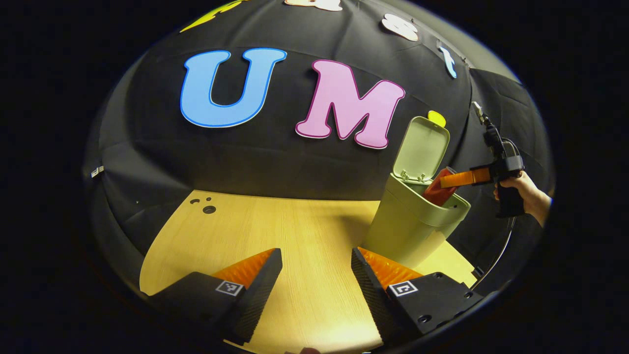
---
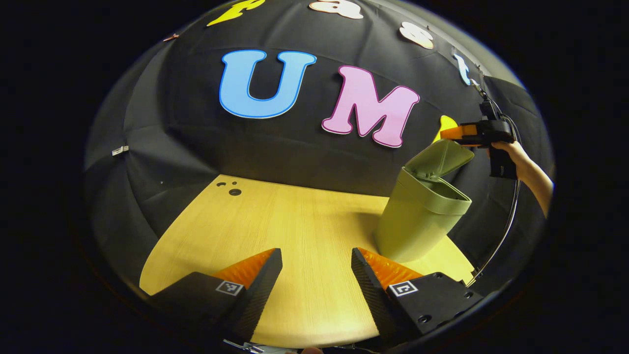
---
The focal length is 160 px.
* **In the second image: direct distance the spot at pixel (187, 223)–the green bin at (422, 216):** 27 in.
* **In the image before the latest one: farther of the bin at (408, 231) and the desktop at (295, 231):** The desktop.
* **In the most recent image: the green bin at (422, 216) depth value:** 12 in.
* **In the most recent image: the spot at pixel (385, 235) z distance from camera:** 18 in.
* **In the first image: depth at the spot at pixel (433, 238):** 11 in.
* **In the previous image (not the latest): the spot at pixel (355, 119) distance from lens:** 19 in.
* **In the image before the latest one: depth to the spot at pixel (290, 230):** 20 in.
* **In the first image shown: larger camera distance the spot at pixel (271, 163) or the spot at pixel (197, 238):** The spot at pixel (271, 163).
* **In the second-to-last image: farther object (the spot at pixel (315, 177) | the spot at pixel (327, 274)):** The spot at pixel (315, 177).
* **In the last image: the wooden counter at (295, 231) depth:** 19 in.
